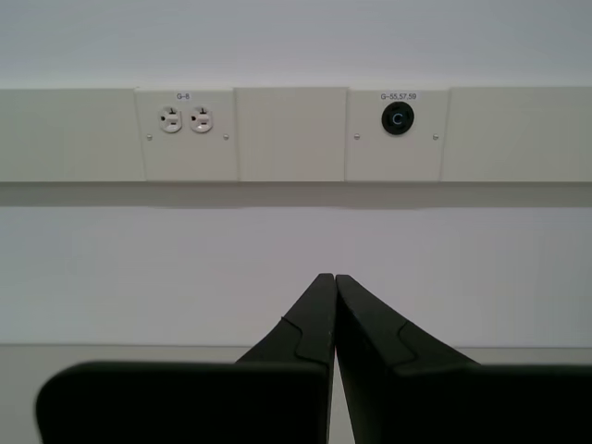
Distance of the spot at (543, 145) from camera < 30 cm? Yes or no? No.
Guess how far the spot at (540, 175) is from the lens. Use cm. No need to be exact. ~46 cm.
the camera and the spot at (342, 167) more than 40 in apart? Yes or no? No.
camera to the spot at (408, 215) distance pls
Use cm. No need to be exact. ~53 cm.
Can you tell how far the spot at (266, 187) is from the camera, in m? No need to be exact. ~0.52 m.
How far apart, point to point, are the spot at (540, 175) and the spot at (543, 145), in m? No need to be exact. ~0.04 m.
